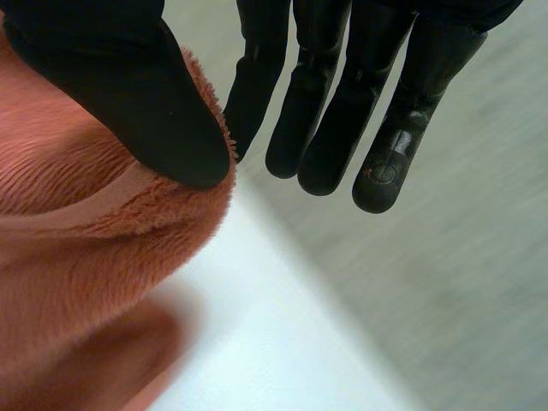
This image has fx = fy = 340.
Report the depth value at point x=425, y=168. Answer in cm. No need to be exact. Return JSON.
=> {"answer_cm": 54}
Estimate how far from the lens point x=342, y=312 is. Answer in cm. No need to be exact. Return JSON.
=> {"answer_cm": 60}
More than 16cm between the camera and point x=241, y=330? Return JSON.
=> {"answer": true}
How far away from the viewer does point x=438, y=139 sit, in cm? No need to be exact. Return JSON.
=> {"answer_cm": 53}
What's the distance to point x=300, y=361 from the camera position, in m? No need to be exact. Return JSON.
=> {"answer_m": 0.43}
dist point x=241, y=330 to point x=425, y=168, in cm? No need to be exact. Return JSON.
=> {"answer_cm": 38}
